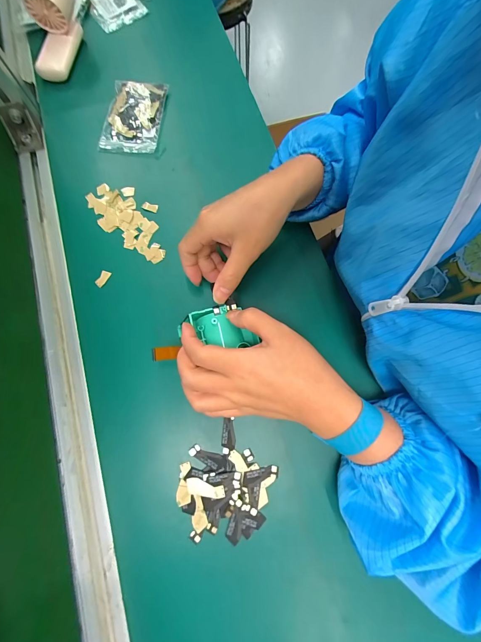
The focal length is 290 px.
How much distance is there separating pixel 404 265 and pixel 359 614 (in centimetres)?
30.2

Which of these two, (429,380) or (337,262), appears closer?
(429,380)

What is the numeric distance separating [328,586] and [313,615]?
0.024 m

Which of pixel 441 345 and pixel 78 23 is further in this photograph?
pixel 78 23

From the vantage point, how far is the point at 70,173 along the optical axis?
0.367 metres

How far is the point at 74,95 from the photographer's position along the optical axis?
1.306 feet

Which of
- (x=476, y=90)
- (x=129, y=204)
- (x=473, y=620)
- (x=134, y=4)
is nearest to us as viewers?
(x=476, y=90)

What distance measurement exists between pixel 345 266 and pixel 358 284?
0.106 feet

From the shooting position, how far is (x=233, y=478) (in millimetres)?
293

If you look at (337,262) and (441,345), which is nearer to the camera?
(441,345)

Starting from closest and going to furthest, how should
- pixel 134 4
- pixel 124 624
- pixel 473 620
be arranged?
pixel 473 620 → pixel 124 624 → pixel 134 4

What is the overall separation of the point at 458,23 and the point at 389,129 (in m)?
0.063

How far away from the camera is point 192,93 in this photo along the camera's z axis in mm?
394

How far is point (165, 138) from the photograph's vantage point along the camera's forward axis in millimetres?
382

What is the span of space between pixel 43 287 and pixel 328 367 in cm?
32.3

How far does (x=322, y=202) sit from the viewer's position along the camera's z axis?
1.025 feet

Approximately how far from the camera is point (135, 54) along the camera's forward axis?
418 mm

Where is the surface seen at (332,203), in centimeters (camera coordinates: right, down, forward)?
(9.7, -12.8, 30.6)

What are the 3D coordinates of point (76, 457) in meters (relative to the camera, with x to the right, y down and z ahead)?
(-0.165, 0.134, 0.297)

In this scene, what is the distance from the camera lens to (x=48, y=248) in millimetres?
343

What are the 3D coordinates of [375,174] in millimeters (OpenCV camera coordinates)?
(113, -124, 239)

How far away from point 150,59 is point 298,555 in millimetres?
672

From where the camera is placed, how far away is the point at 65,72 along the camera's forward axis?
381mm
